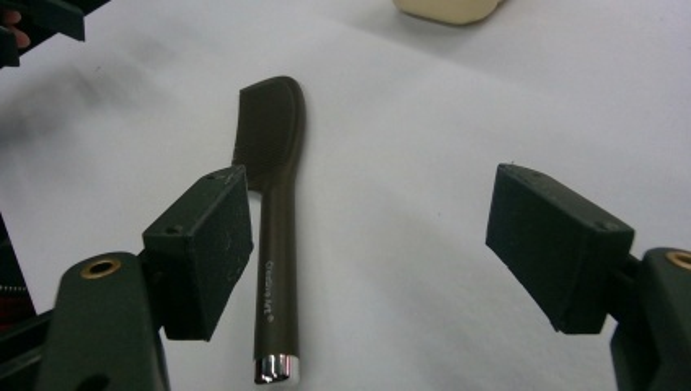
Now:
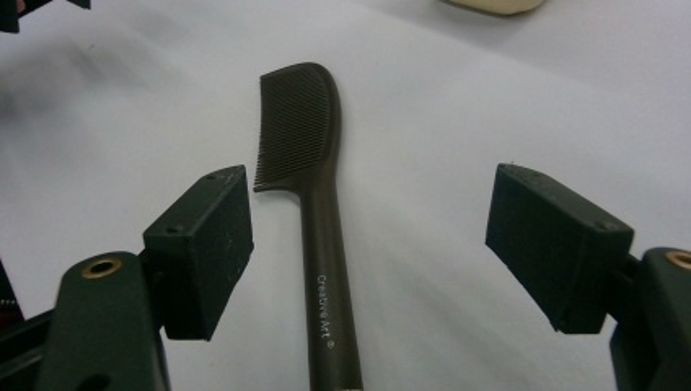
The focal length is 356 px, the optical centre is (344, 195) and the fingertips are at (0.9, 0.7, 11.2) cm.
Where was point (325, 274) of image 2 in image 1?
[272, 260]
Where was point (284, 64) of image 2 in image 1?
[261, 78]
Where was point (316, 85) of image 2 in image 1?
[286, 96]
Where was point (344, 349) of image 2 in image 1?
[284, 322]
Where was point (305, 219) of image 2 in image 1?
[263, 215]
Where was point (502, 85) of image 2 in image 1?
[451, 90]
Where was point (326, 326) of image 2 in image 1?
[269, 304]
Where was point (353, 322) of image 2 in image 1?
[296, 301]
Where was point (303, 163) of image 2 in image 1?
[268, 167]
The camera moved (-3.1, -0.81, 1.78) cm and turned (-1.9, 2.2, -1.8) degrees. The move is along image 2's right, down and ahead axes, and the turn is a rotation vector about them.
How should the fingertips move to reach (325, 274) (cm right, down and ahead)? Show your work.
Same point in image 1: (272, 260)
Lens distortion: small
Without the rotation = (272, 260) rotated by (1.9, -2.2, 1.8) degrees = (256, 246)
Disparity in x = 256 - 325 = -69 px
Pixels from centre = 256 - 344 = -88 px
Depth = (focal length * move right - pixels from centre * move ahead) / disparity = (356 * (-3.1) - (-88) * 1.78) / (-69) = (-1103.6 - (-156.64)) / (-69) = -946.96 / (-69) = 13.7 cm
Right of the camera = (x - centre x) * depth / focal length = (325 - 344) * 13.7 / 356 = -0.7 cm
Down from the camera = (y - centre y) * depth / focal length = (274 - 195) * 13.7 / 356 = 3.0 cm
Offset = (right, down, depth) - fingertips = (-0.7, 3.0, 13.7) - (0.9, 0.7, 11.2) = (-1.6, 2.3, 2.5) cm
If I closed now, would that point be between the fingertips? no
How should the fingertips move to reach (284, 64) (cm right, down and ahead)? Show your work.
Same point in image 1: (261, 78)
Lens distortion: small
Without the rotation = (261, 78) rotated by (1.9, -2.2, 1.8) degrees = (249, 61)
Disparity in x = 249 - 284 = -35 px
Pixels from centre = 249 - 344 = -95 px
Depth = (focal length * move right - pixels from centre * move ahead) / disparity = (356 * (-3.1) - (-95) * 1.78) / (-35) = (-1103.6 - (-169.1)) / (-35) = -934.5 / (-35) = 26.7 cm
Right of the camera = (x - centre x) * depth / focal length = (284 - 344) * 26.7 / 356 = -4.5 cm
Down from the camera = (y - centre y) * depth / focal length = (64 - 195) * 26.7 / 356 = -9.8 cm
Offset = (right, down, depth) - fingertips = (-4.5, -9.8, 26.7) - (0.9, 0.7, 11.2) = (-5.4, -10.5, 15.5) cm
If I closed now, would that point be between the fingertips? no
